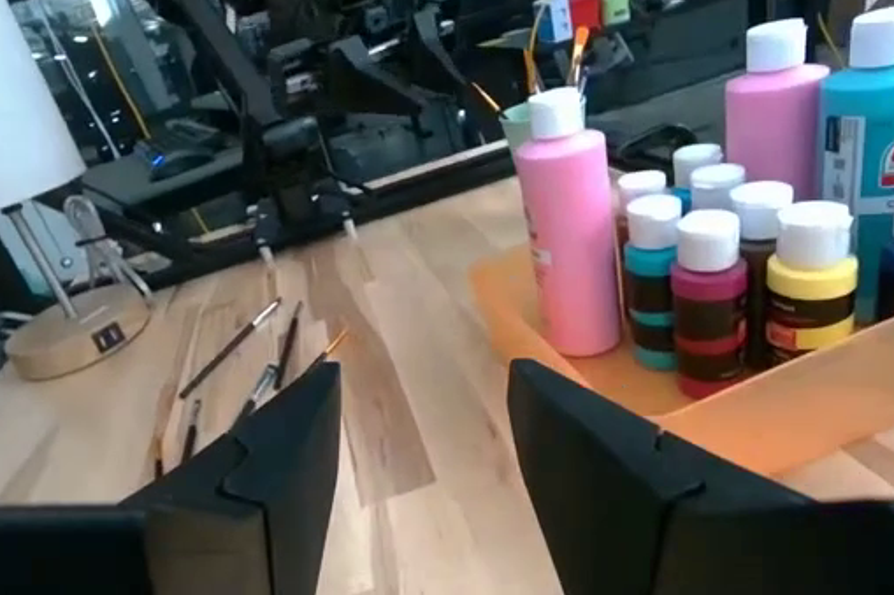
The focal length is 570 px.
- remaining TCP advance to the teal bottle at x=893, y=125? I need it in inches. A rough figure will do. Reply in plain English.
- 7 inches more.
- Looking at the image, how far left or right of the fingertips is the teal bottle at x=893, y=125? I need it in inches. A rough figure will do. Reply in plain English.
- Looks like 9 inches right.
